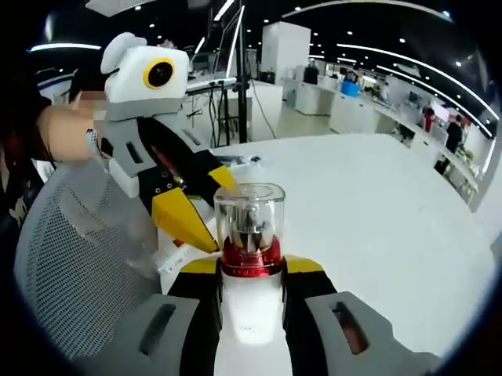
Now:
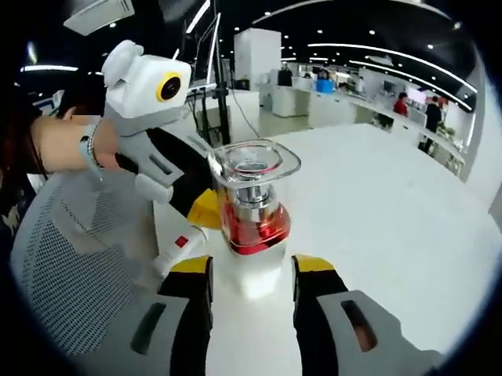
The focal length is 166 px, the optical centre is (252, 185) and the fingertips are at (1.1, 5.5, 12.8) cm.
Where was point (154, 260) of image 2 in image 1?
[153, 254]
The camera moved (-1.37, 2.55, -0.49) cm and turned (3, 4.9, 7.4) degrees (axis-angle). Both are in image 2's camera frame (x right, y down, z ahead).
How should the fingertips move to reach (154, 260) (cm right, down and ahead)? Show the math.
Match in image 1: (153, 254)
Lens distortion: too large to triangulate
Estimated depth ≈ 17.0 cm
Right of the camera ≈ -12.5 cm
Down from the camera ≈ 9.7 cm
Offset = (right, down, depth) − fingertips = (-12.5, 9.7, 17.0) − (1.1, 5.5, 12.8) = (-13.6, 4.2, 4.2) cm
Between the fingers? no
